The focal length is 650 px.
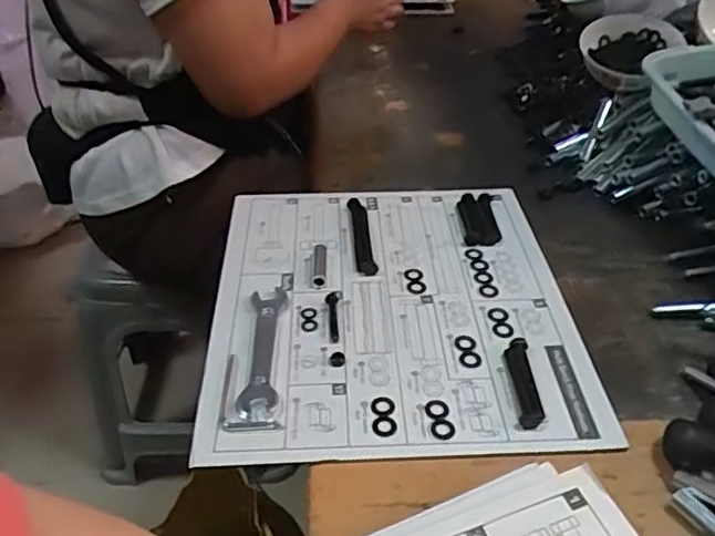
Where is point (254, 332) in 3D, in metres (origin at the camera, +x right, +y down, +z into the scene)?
(-0.097, 0.061, 0.605)

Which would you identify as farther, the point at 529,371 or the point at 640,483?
the point at 529,371

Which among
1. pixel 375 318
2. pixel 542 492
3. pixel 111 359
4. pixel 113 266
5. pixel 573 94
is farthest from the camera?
pixel 111 359

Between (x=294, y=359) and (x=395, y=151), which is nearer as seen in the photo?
(x=294, y=359)

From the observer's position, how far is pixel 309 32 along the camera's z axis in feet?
3.028

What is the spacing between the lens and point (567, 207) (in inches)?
31.07

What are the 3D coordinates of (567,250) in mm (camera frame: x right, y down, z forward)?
(228, -19, 703)

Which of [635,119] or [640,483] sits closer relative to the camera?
[640,483]

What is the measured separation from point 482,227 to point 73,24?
0.681 metres

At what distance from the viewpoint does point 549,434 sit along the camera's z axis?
507 mm

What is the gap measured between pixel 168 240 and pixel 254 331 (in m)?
0.364

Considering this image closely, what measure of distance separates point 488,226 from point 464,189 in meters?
0.083

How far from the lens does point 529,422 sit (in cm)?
51.2

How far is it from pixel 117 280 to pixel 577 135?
0.770 m

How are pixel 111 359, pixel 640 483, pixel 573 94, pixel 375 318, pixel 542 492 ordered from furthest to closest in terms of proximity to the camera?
pixel 111 359, pixel 573 94, pixel 375 318, pixel 640 483, pixel 542 492

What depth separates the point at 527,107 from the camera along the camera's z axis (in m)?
0.967

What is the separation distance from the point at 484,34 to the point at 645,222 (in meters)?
0.685

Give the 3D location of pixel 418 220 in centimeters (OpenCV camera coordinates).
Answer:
(7.1, -5.4, 74.8)

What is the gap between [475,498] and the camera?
0.432m

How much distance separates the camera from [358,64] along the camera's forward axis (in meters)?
1.036

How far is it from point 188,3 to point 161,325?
0.543 m

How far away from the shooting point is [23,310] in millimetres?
1958

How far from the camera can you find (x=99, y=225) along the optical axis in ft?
3.182
